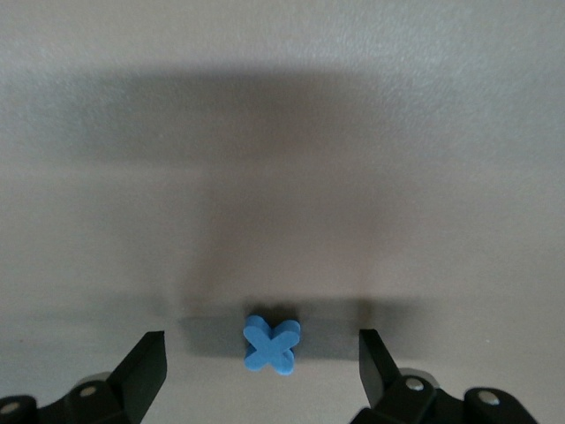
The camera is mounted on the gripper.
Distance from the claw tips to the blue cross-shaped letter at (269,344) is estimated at 2 centimeters.
